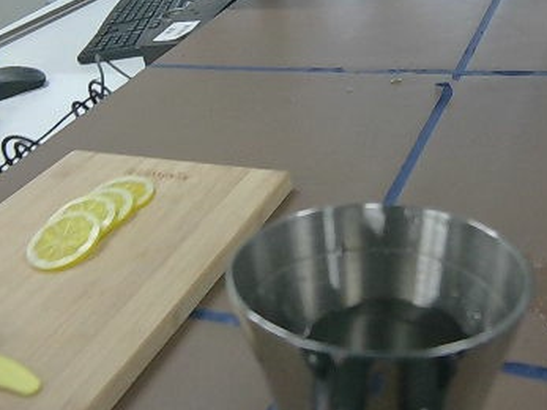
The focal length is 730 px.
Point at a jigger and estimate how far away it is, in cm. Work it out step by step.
Location: (394, 407)
Endpoints: (253, 350), (505, 350)
Size in the image = 505 − 253 = 252 px
True size ≈ 6.0 cm
Depth = focal length × true size ÷ size in the image = 730 × 6.0 ÷ 252 = 17.4 cm
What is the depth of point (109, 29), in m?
1.391
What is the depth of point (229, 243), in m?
0.533
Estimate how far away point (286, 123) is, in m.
0.730
